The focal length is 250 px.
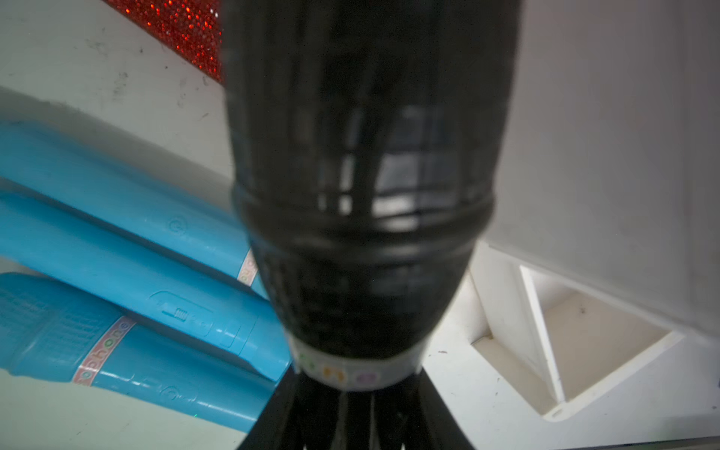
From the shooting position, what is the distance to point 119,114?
0.510 ft

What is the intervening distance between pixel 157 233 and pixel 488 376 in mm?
309

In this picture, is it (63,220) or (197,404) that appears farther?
(197,404)

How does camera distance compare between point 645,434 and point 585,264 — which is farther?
point 645,434

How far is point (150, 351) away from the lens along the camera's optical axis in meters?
0.16

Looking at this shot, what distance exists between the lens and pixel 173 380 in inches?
6.22

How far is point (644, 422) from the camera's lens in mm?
333

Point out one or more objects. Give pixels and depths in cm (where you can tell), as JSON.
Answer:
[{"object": "open white drawer", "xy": [546, 351], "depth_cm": 16.2}, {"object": "black microphone", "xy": [362, 195]}]

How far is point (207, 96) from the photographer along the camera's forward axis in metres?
0.16

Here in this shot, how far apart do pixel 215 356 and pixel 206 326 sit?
38 millimetres

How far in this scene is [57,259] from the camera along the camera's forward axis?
137 millimetres

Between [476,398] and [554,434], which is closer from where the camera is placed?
[476,398]

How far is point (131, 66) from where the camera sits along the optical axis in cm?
15.3

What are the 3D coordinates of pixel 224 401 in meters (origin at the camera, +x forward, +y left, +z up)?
(0.169, 0.088, -0.113)

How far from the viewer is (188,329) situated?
0.15 m

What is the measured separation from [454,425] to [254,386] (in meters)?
0.17

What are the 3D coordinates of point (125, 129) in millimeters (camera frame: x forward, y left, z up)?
(157, 144, 54)
